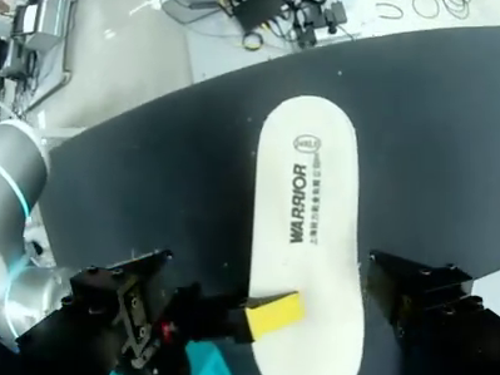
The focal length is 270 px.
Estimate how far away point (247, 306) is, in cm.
15.0
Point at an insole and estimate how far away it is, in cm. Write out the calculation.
Location: (307, 163)
Edges: (252, 254), (356, 250)
Size in pixels = sqrt((356 - 252)^2 + (254 - 250)^2) = 104 px
Real size: about 6.9 cm
Depth = focal length * real size / size in pixels = 270 * 6.9 / 104 = 17.9 cm
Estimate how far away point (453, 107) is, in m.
0.273
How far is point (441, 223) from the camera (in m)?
0.289
